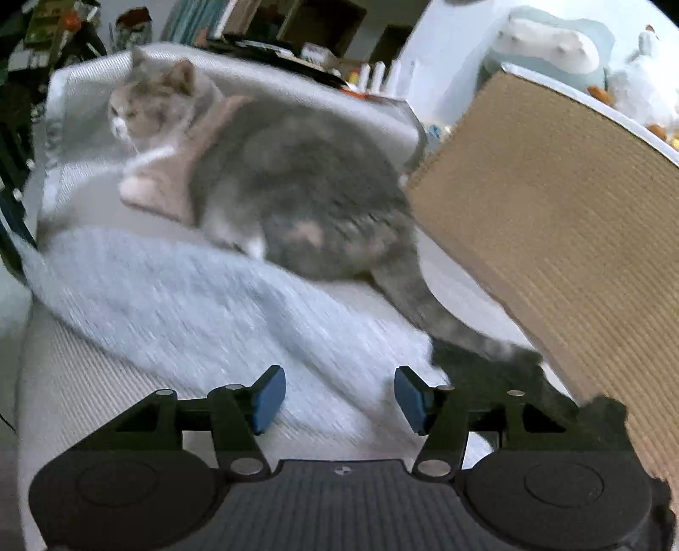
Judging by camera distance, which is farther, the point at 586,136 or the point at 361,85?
the point at 361,85

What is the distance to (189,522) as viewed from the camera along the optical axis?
1.57 inches

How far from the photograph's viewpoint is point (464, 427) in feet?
0.249

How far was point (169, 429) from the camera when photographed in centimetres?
6.8

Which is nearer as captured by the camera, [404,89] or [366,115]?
[366,115]

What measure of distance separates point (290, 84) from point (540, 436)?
0.461 metres

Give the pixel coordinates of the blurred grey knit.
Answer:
(169, 305)

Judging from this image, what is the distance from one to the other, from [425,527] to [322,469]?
26mm

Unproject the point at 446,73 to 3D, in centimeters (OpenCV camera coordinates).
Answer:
(27.6, -58.9, 62.4)

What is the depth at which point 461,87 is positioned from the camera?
0.600m

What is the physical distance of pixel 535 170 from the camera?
1.183 ft

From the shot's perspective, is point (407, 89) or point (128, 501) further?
point (407, 89)

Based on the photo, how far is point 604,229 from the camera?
28.7 centimetres

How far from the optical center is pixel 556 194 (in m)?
0.337

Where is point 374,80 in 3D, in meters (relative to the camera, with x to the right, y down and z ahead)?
(0.104, -0.651, 0.763)

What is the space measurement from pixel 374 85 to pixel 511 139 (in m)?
0.554

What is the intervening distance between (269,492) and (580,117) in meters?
0.537

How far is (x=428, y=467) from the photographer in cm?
5.9

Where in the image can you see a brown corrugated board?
(551, 233)
